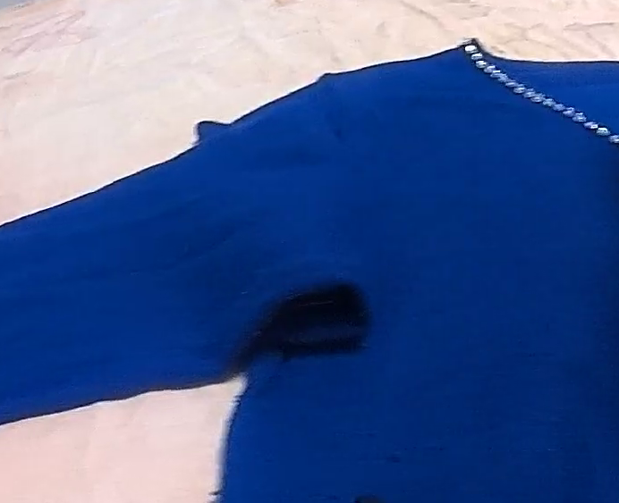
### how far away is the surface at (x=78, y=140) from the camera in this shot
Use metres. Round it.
0.35

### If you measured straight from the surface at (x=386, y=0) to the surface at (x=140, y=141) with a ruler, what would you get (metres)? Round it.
0.22

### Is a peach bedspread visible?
Yep

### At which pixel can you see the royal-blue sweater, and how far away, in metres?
(x=521, y=305), 0.22 m

